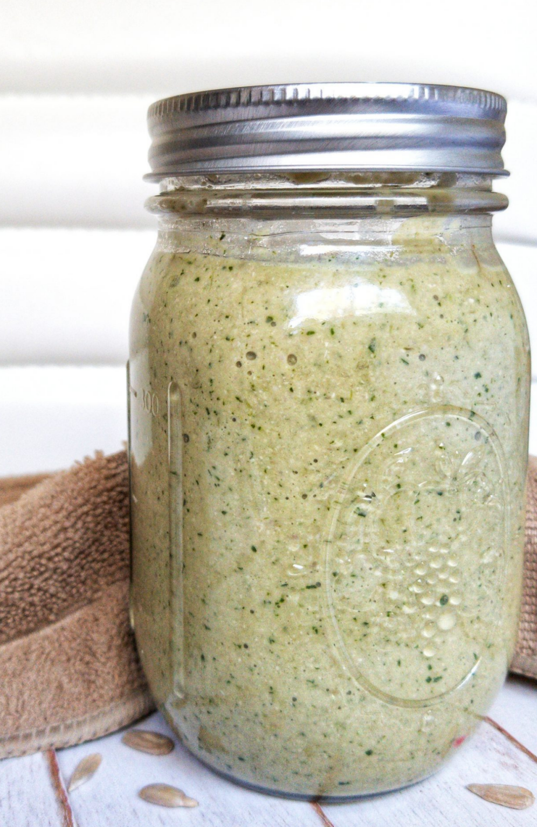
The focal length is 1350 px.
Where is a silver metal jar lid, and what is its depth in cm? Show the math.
Pixel: (329, 130)
Opposite edges: (150, 132), (503, 127)
Span in the image = sqrt((503 - 150)**2 + (132 - 127)**2) = 353 px
Physical span ~ 6.5 cm
Depth = focal length * physical span / span in the image = 1350 * 6.5 / 353 = 24.9 cm
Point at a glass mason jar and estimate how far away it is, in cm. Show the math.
Pixel: (328, 456)
Opposite edges: (328, 799), (333, 99)
Span in the image = sqrt((333 - 328)**2 + (799 - 99)**2) = 700 px
Physical span ~ 13.6 cm
Depth = focal length * physical span / span in the image = 1350 * 13.6 / 700 = 26.2 cm
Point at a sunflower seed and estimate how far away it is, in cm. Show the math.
Pixel: (166, 796)
Opposite edges: (140, 791), (197, 803)
Span in the image = sqrt((197 - 140)**2 + (803 - 791)**2) = 58 px
Physical span ~ 1.2 cm
Depth = focal length * physical span / span in the image = 1350 * 1.2 / 58 = 27.9 cm
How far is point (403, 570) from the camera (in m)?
0.263
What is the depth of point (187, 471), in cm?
26.9
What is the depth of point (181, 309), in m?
0.264
